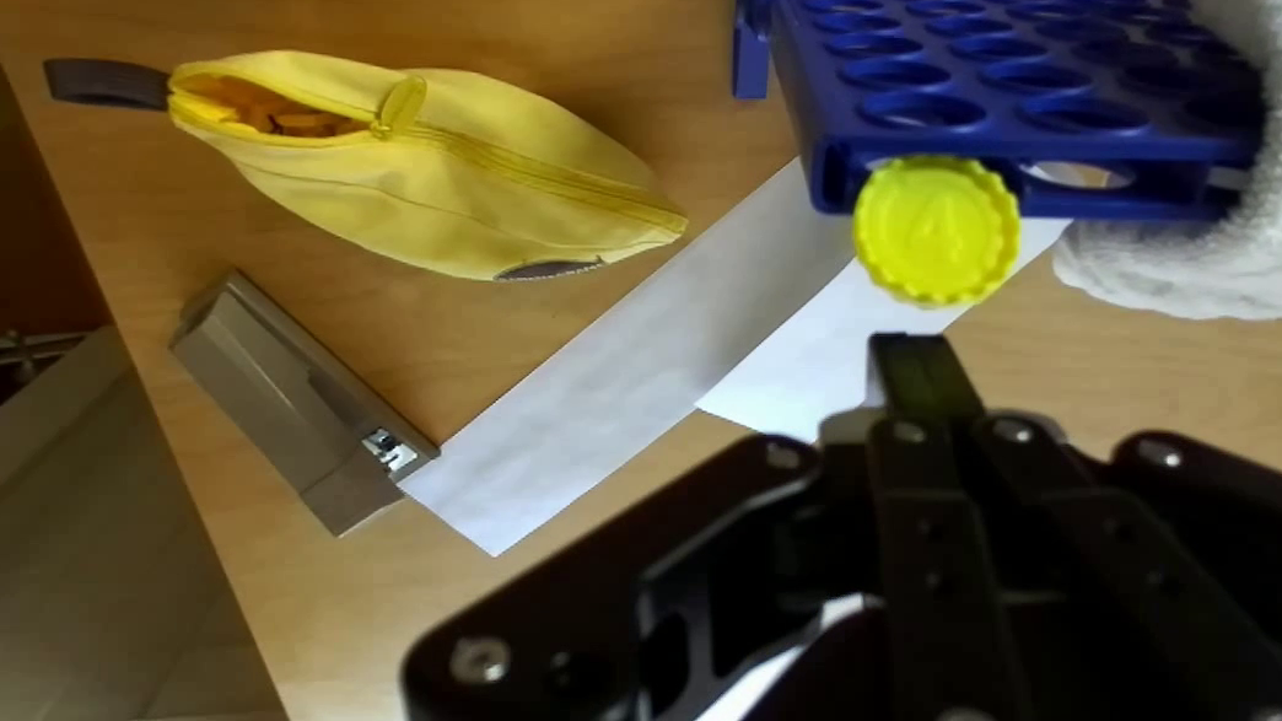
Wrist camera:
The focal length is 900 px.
Checking the blue rack against the white paper strip, the one with less depth is the blue rack.
The distance between the lens and the stapler is 17.2in.
Tip to tip, the stapler measures about 5.3in.
